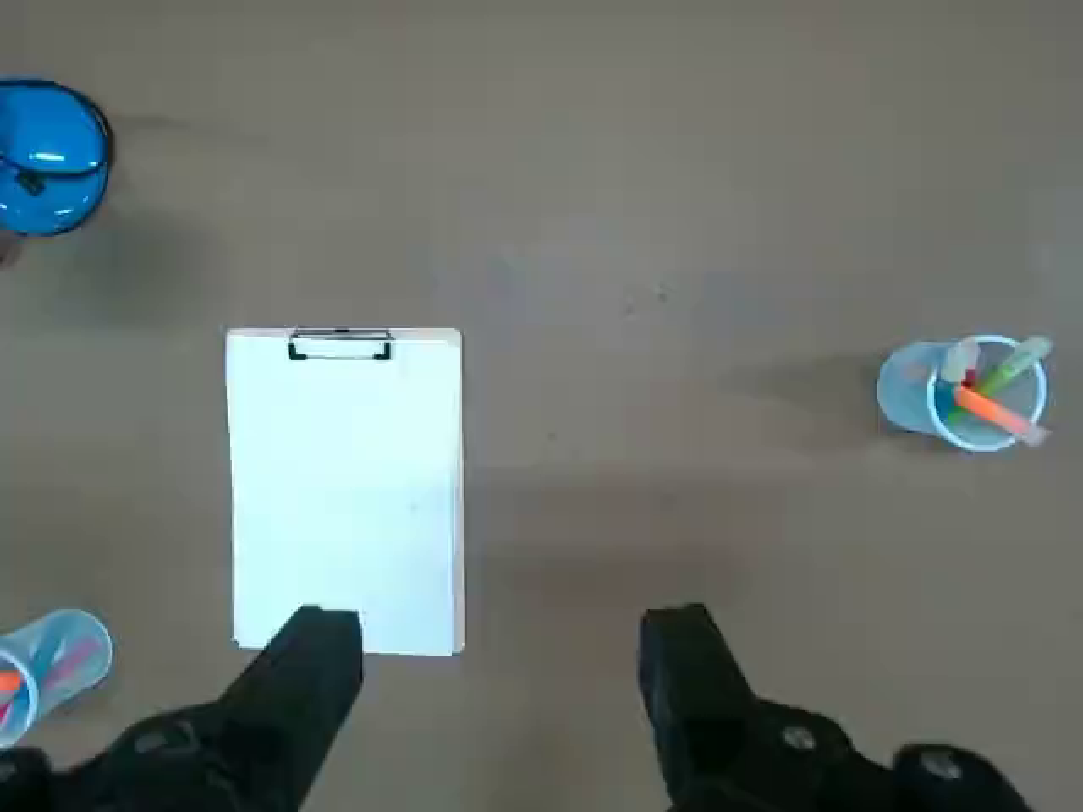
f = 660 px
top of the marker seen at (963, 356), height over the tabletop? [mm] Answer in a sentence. The top of the marker seen at (963, 356) is 98 mm above the tabletop.
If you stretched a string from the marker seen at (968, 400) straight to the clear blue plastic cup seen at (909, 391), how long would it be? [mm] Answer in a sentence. The straight-line distance between the marker seen at (968, 400) and the clear blue plastic cup seen at (909, 391) is 43 mm.
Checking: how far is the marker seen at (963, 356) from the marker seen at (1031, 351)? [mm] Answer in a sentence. Measured point to point, the marker seen at (963, 356) and the marker seen at (1031, 351) are 43 mm apart.
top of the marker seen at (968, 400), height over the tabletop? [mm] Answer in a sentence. The top of the marker seen at (968, 400) is 109 mm above the tabletop.
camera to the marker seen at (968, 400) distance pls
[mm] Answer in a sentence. Relative to the camera, the marker seen at (968, 400) sits at a depth of 523 mm.
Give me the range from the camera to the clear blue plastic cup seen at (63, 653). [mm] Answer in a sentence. From the viewpoint of this photo, the clear blue plastic cup seen at (63, 653) is 592 mm away.
